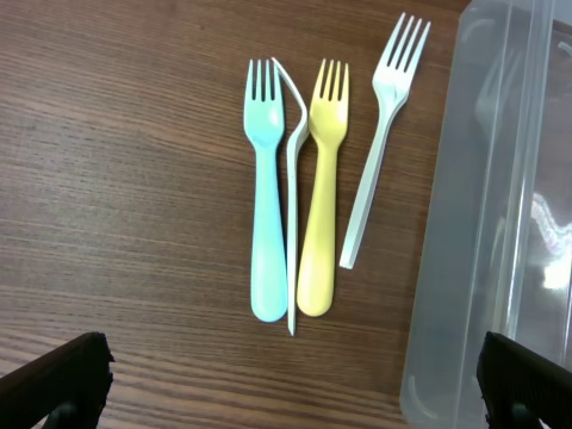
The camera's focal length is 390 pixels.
(1) Does the blue fork at (x=265, y=109) sit sideways between the thin white fork at (x=395, y=72) and the image's right edge?
Options: no | yes
Solution: no
(2) From the viewpoint of someone standing in front of the camera but facing toward the lens, on which side, right or left, does the thin white fork at (x=395, y=72) sit relative to the blue fork at (x=265, y=109)?
Options: left | right
Solution: left
